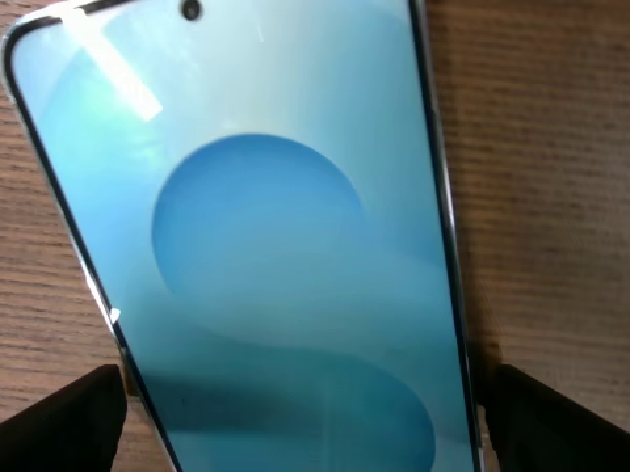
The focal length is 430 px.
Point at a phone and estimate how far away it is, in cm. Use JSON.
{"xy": [229, 117], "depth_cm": 7.7}
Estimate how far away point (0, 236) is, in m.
0.090
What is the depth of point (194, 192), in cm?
8.2
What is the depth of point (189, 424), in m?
0.100
